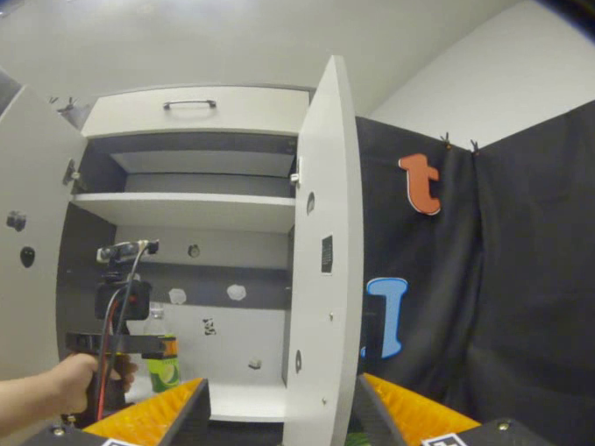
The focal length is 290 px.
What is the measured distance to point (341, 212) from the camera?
25.3cm

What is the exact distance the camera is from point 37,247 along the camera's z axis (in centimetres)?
32.6

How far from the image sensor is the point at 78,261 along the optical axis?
0.47 metres

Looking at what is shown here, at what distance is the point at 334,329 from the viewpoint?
228mm

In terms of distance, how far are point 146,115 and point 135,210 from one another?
0.810 feet

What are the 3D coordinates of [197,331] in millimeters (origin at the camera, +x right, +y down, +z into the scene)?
(-266, 322, 657)

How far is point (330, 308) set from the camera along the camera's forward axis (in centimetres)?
24.8

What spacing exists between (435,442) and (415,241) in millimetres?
947

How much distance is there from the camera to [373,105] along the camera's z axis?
2330mm

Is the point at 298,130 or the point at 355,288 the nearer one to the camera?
the point at 355,288

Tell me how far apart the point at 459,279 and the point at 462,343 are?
28.6cm

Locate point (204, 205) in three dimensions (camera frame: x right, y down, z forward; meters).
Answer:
(-0.181, -0.043, 0.531)

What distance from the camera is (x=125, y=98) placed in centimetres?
52.0

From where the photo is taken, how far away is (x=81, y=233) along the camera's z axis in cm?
49.0

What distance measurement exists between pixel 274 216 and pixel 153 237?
0.36 m

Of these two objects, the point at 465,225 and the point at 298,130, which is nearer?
the point at 298,130

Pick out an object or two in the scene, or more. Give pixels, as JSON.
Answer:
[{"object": "bottle", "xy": [165, 376]}]
